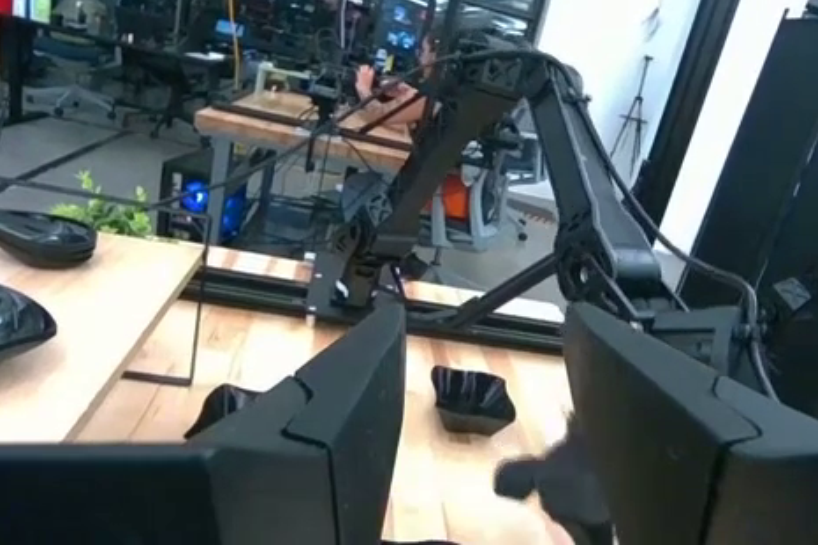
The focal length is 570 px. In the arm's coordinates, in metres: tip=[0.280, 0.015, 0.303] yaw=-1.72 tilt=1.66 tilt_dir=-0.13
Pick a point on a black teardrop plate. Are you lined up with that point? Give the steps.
Black teardrop plate: at (48, 239)
Where the gripper would land, going straight down: below the image
Error right in the image ≈ -0.286 m
Error up in the image ≈ 0.303 m
Image right, in the arm's axes = (cos(yaw), sin(yaw)) = (cos(-1.72), sin(-1.72)) = (-0.149, -0.989)
Image up, in the arm's axes = (-sin(yaw), cos(yaw)) = (0.989, -0.149)
Move = error right · image right + error up · image up = -0.286 · (-0.149, -0.989) + 0.303 · (0.989, -0.149) = (0.342, 0.238) m
Target = tip + move = (0.280, 0.015) + (0.342, 0.238) = (0.622, 0.253) m
Length of the move = √(0.342² + 0.238²) = 0.417 m
Lined up (within 0.02 m)? 0.417 ≥ 0.02, so no
